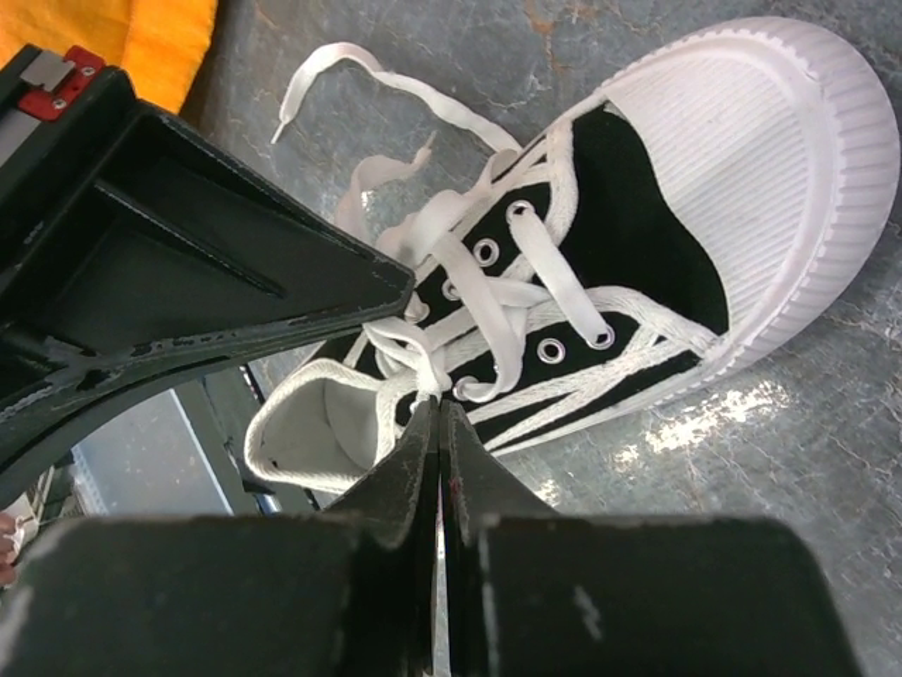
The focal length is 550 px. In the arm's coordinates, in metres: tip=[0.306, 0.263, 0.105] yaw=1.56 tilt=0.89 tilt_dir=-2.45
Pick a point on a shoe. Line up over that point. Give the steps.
Shoe: pixel (691, 215)
Spot straight below the gripper: (502, 388)
Offset right in the picture: about 0.045 m
Offset up in the picture: about 0.052 m
Picture right, in the arm's axes = (cos(yaw), sin(yaw)) = (cos(1.56), sin(1.56)) = (0.011, 1.000)
Picture up, in the arm's axes = (-sin(yaw), cos(yaw)) = (-1.000, 0.011)
Move = offset right * picture right + offset up * picture up = 0.045 * (0.011, 1.000) + 0.052 * (-1.000, 0.011) = (-0.052, 0.046) m
New position = tip + move = (0.306, 0.263) + (-0.052, 0.046) = (0.254, 0.309) m
Length of the move = sqrt((-0.052)^2 + 0.046^2) = 0.069 m
Already lined up (within 0.02 m)? 0.069 >= 0.02, so no
